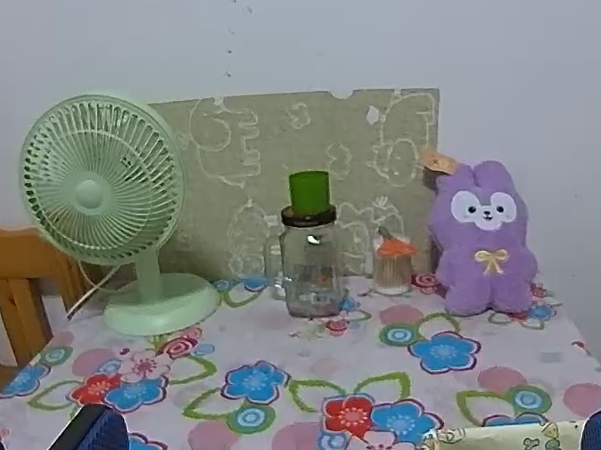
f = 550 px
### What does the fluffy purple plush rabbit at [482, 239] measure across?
12.8 centimetres

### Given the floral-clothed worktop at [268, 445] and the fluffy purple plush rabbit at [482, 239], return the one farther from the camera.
the fluffy purple plush rabbit

